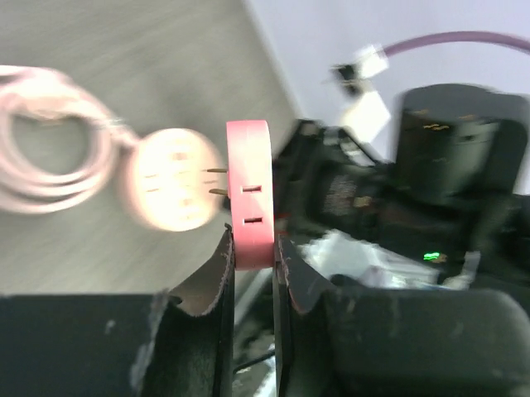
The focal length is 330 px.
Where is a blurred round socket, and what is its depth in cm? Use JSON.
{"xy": [171, 190], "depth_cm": 31.0}
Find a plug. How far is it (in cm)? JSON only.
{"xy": [250, 194], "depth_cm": 12.6}
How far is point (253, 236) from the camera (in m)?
0.128
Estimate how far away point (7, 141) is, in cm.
24.0
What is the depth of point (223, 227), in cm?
39.0
